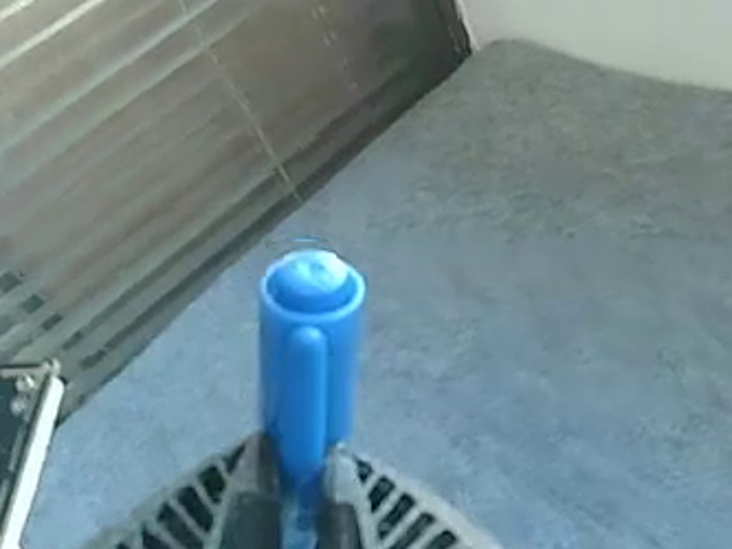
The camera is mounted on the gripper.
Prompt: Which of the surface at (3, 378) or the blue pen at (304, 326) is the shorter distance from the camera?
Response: blue pen at (304, 326)

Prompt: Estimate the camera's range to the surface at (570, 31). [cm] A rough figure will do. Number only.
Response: 71

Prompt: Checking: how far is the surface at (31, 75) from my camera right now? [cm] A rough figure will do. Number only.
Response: 65

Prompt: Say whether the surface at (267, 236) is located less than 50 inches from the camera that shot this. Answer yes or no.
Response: Yes

